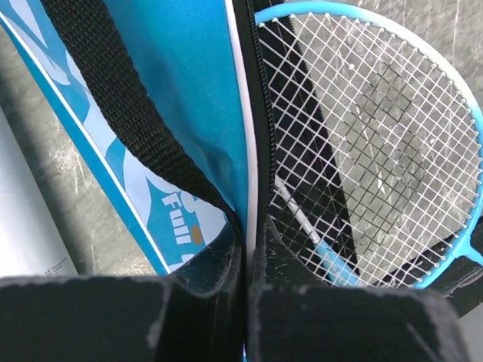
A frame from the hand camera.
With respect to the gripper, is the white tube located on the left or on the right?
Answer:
left
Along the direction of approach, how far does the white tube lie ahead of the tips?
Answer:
3.4 centimetres
